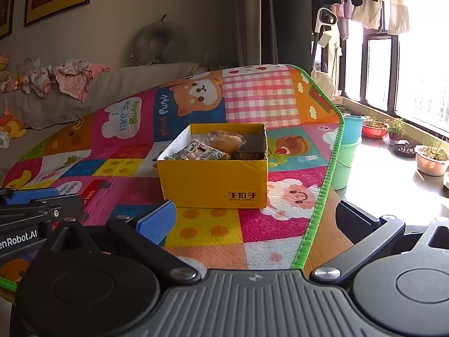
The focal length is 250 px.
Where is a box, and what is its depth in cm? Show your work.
Location: (231, 183)
Endpoints: (157, 166), (267, 166)
Size in pixels = 267 − 157 = 110 px
Real size ≈ 15.3 cm
Distance = focal length × real size ÷ size in pixels = 250 × 15.3 ÷ 110 = 34.8 cm
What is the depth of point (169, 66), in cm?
122.5
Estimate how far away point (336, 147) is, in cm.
54.9
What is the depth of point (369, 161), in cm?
184.1
